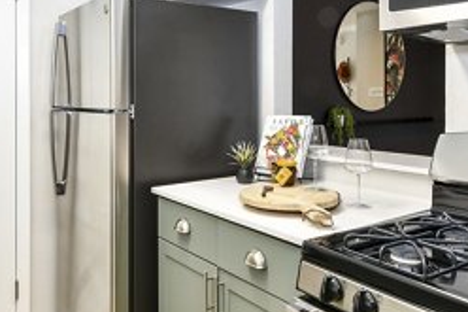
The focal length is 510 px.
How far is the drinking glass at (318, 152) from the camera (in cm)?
217.8
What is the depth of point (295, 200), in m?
1.661
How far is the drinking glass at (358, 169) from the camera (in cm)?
164.9
